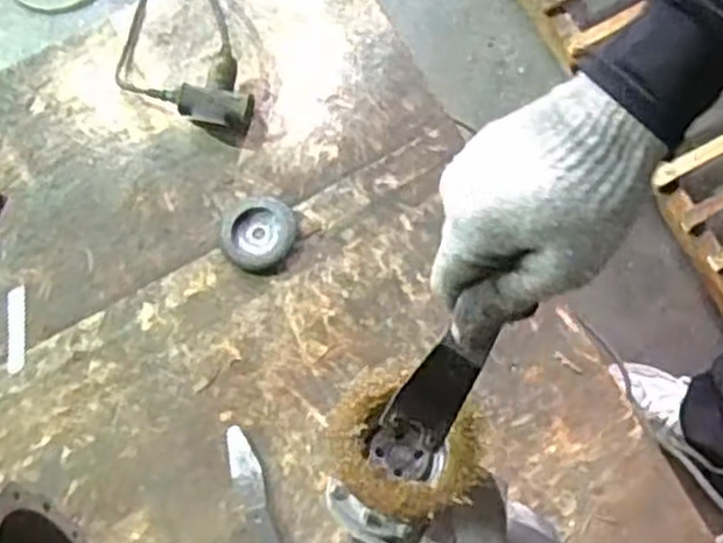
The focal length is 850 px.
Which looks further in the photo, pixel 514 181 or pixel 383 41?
pixel 383 41

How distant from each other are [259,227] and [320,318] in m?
0.131

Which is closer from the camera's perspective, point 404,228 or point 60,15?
point 404,228

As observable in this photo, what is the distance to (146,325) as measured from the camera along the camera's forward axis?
993 mm

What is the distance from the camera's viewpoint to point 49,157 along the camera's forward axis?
107.8 centimetres

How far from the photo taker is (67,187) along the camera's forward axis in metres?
1.062

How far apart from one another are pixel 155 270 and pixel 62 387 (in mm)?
163

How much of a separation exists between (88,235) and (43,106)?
7.64 inches

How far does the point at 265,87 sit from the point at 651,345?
77.3 cm

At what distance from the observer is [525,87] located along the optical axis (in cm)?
151.9

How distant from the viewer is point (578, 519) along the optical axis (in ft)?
2.802

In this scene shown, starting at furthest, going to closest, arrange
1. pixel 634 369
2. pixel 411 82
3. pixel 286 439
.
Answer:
1. pixel 634 369
2. pixel 411 82
3. pixel 286 439

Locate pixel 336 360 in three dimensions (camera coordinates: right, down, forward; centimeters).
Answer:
(-2.7, 9.8, 94.8)

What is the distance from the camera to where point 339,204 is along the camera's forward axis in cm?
99.4

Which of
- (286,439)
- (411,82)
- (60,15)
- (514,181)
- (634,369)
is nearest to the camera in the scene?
(514,181)

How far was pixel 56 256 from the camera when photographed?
1.034m

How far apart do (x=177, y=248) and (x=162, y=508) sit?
0.293 meters

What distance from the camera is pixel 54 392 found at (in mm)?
989

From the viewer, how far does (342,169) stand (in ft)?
3.297

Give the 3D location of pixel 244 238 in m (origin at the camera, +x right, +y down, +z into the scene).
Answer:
(-0.135, -0.039, 0.999)

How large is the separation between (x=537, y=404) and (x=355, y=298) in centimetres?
23.4

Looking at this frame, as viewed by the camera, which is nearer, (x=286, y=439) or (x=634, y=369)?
(x=286, y=439)

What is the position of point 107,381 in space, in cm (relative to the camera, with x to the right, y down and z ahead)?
(-28.2, 12.3, 98.4)
